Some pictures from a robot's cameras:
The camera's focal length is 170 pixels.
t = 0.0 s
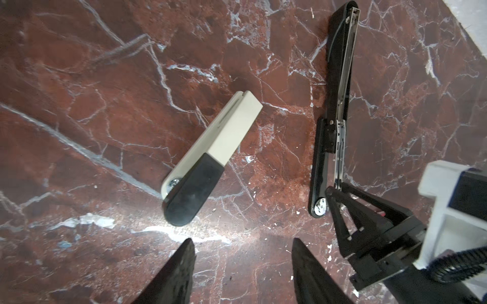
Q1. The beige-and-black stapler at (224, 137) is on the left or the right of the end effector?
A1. Left.

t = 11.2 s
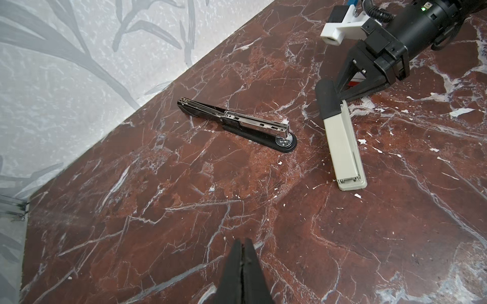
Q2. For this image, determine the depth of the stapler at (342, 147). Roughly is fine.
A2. Its depth is about 0.23 m.

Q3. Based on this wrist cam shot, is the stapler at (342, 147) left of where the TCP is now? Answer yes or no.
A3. No

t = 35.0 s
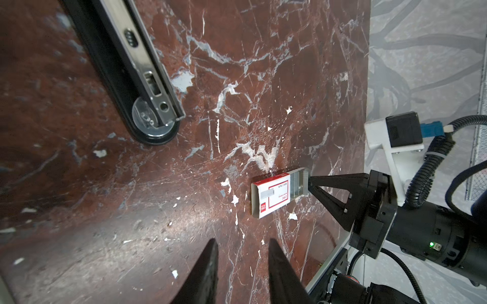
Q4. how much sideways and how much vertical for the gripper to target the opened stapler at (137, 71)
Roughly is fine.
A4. Correction is 0.06 m to the left and 0.08 m up.

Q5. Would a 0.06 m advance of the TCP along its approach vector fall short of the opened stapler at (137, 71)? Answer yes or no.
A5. No

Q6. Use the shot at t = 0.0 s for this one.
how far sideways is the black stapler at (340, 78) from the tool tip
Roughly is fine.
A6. Should be 0.14 m to the right.

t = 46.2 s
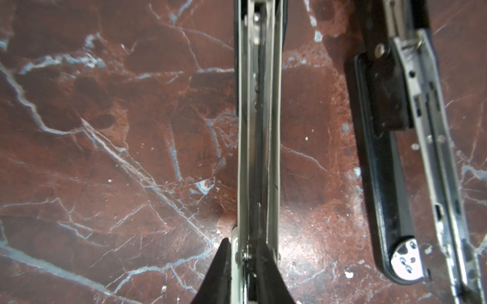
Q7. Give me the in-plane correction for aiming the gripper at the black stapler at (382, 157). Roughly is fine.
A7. Move 0.09 m to the right and 0.04 m up to align with the black stapler at (382, 157).

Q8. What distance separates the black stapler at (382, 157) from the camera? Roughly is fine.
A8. Close to 0.11 m.

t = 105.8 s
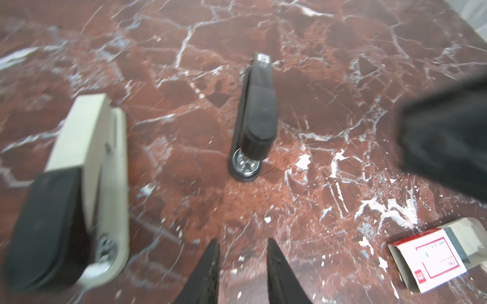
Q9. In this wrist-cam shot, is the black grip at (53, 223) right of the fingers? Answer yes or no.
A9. No

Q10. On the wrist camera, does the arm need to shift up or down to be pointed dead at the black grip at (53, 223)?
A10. That's a move up.

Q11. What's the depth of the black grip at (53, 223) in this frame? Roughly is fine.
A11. Depth: 0.10 m.

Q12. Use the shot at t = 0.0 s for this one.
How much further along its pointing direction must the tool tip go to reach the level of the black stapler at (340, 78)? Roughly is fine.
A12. It's 0.18 m.

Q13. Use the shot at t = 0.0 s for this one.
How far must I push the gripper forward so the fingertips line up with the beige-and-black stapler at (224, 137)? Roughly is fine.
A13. Approximately 0.10 m.

